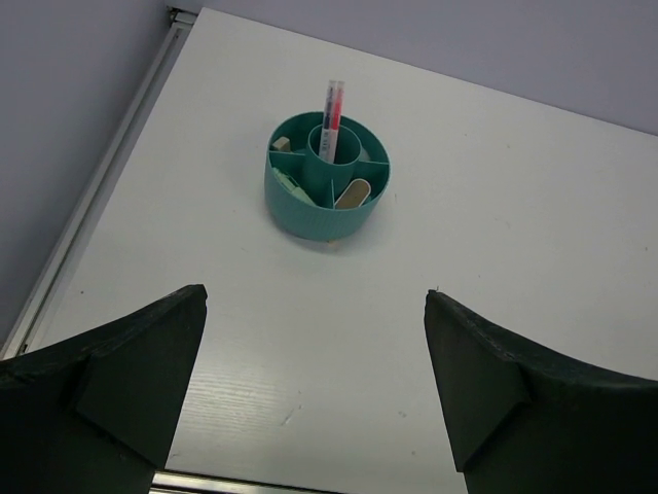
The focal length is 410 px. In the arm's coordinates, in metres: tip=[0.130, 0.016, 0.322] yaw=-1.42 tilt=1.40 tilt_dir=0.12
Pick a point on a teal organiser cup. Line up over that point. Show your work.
Teal organiser cup: pixel (306, 215)
Where the gripper would land: (255, 413)
Offset right in the picture ≈ 0.033 m
Offset up in the picture ≈ 0.201 m
Picture right, in the arm's axes = (cos(yaw), sin(yaw)) = (cos(-1.42), sin(-1.42)) = (0.150, -0.989)
Picture up, in the arm's axes = (-sin(yaw), cos(yaw)) = (0.989, 0.150)
Move = offset right × picture right + offset up × picture up = 0.033 × (0.150, -0.989) + 0.201 × (0.989, 0.150) = (0.204, -0.002) m
New position = tip + move = (0.130, 0.016) + (0.204, -0.002) = (0.334, 0.014) m
Distance to move = √(0.204² + (-0.002)²) = 0.204 m
Lined up before the move (within 0.02 m)? 0.204 ≥ 0.02, so no
